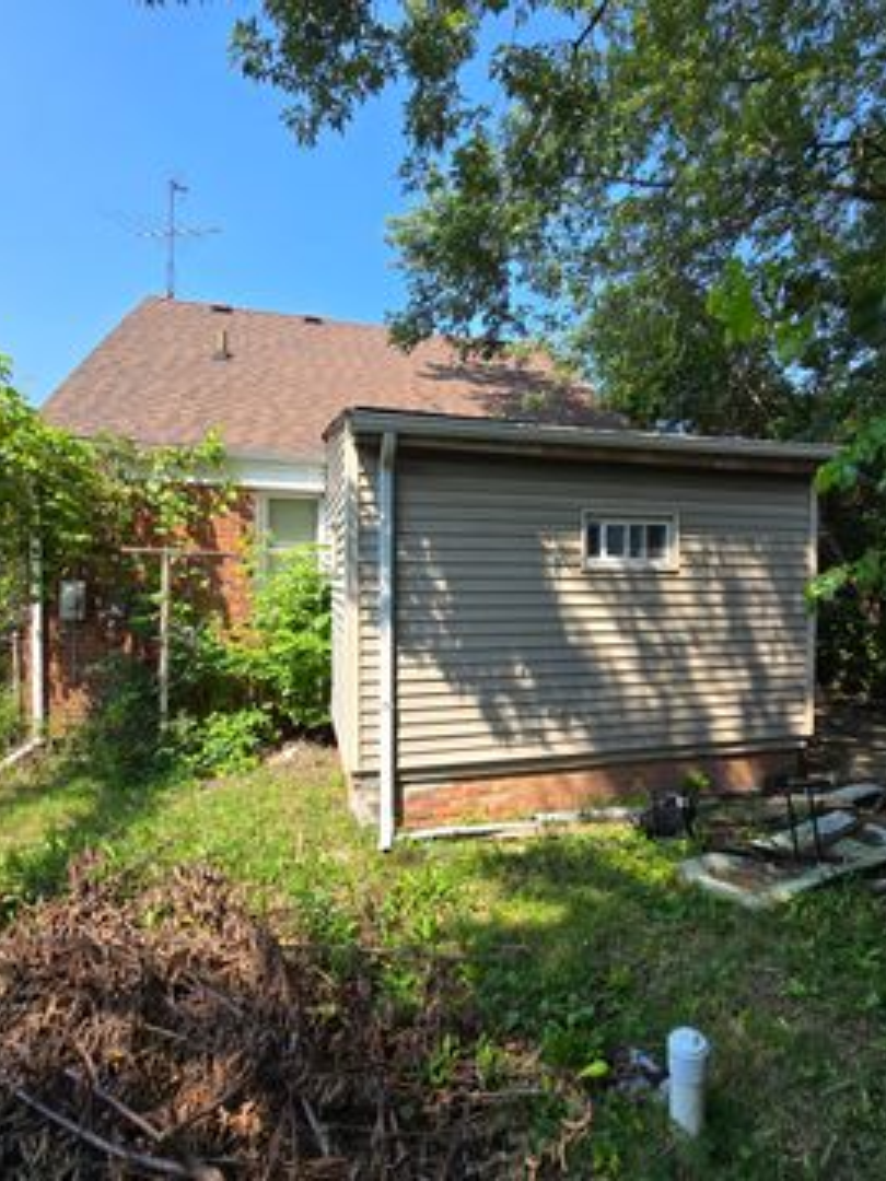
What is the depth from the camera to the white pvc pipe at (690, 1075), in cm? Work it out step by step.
Edges: (687, 1026), (687, 1137)
Actual size across the line of sight ~ 39.3 cm
Size in the image = 1137 - 1026 = 111 px
Focal length ~ 690 px
Depth = focal length * actual size / size in the image = 690 * 39.3 / 111 = 244.3 cm
